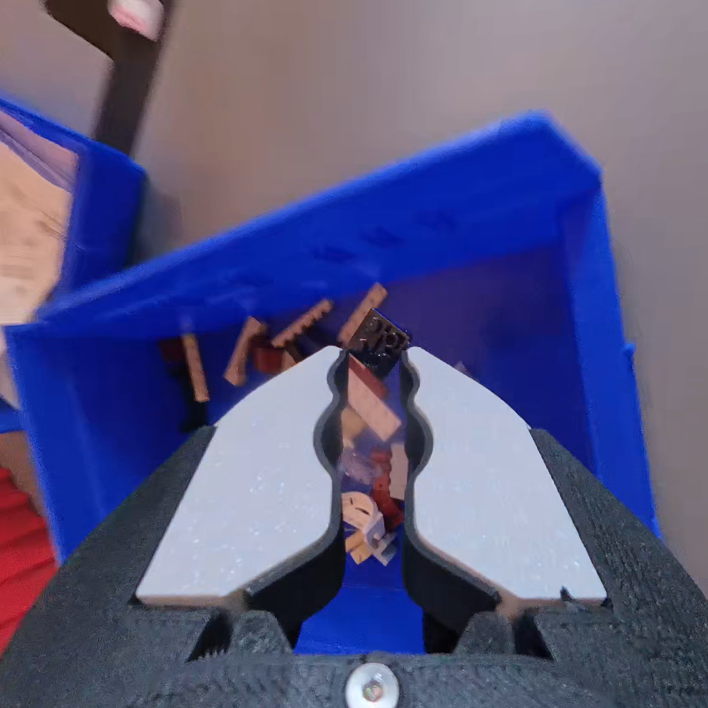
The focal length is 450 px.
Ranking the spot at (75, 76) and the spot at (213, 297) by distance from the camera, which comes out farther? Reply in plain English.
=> Out of the spot at (75, 76) and the spot at (213, 297), the one further from the camera is the spot at (75, 76).
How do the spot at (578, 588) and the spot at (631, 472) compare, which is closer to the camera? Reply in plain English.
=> Of the spot at (631, 472) and the spot at (578, 588), the one nearer the lens is the spot at (578, 588).
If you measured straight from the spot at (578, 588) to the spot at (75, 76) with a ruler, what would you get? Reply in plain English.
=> The straight-line distance between the spot at (578, 588) and the spot at (75, 76) is 44.5 cm.
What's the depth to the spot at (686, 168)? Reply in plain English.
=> The distance from the camera to the spot at (686, 168) is 18.4 cm.
